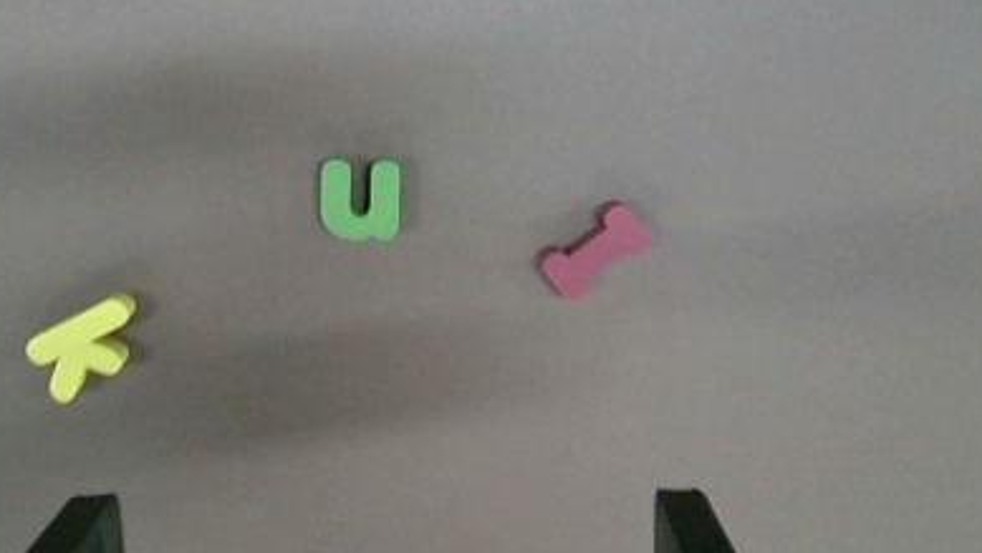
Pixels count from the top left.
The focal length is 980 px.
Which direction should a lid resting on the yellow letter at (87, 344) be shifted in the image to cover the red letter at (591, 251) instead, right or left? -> right
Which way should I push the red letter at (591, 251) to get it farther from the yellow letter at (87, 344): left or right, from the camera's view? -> right
